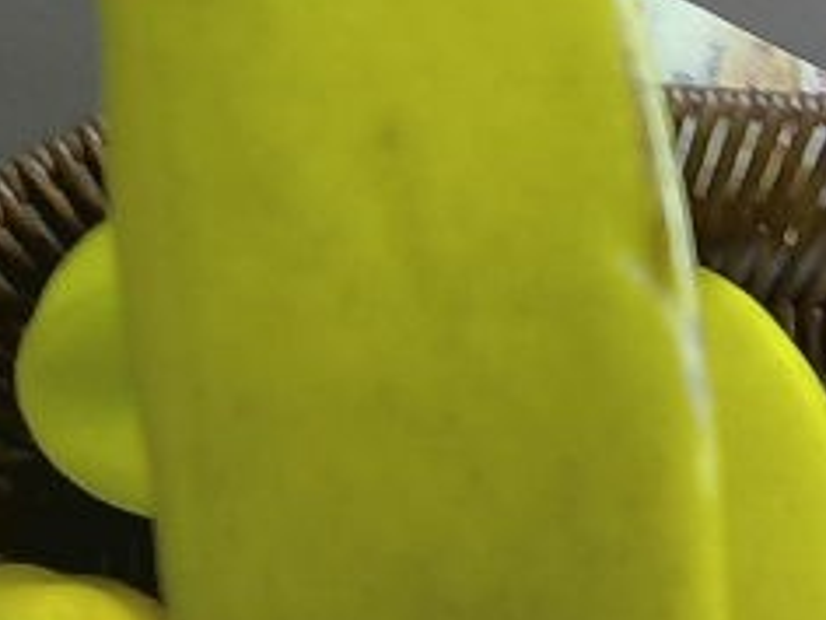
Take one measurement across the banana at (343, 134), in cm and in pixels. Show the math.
True span ≈ 4.6 cm
Endpoints: (110, 166), (655, 92)
Span in pixels = sqrt((655 - 110)^2 + (166 - 92)^2) = 550 px
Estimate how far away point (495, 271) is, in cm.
12.3
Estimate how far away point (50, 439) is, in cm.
27.4
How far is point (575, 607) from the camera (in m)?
0.121
